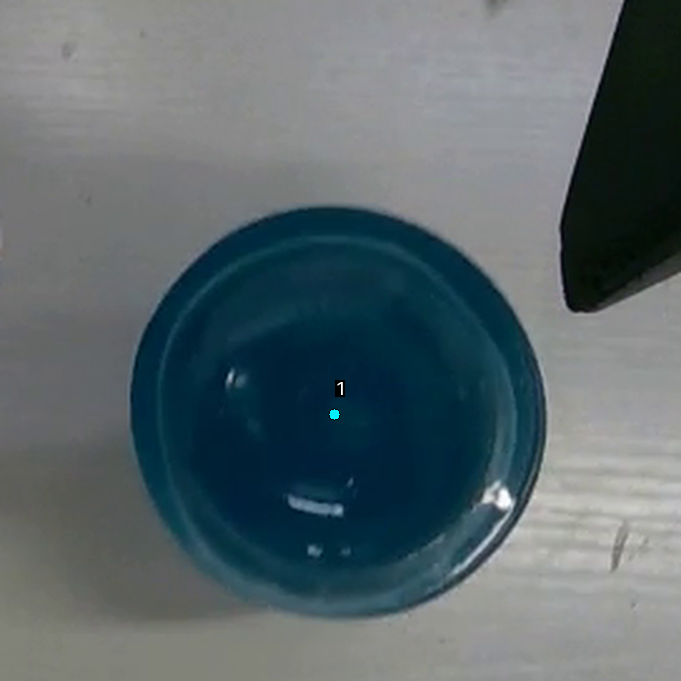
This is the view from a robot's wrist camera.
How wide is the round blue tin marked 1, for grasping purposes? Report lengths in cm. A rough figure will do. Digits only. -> 6
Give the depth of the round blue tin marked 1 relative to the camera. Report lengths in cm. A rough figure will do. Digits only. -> 15
